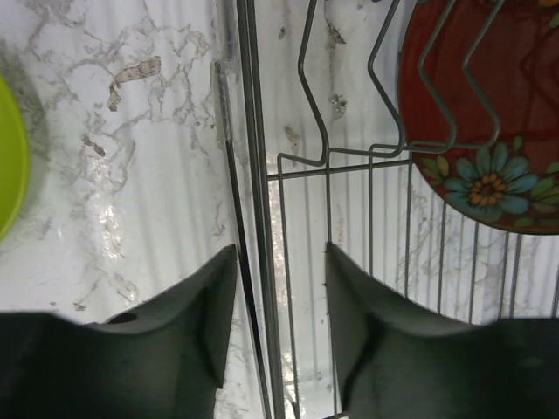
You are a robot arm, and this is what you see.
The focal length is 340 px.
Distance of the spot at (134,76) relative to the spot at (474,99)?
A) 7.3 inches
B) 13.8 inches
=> A
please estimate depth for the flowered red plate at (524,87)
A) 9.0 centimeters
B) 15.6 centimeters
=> B
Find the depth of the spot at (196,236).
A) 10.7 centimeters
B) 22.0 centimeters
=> B
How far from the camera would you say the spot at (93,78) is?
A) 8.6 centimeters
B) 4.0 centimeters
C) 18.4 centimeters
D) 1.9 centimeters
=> C
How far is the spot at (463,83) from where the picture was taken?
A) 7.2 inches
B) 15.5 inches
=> A
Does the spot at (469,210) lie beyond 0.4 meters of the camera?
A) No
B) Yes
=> A
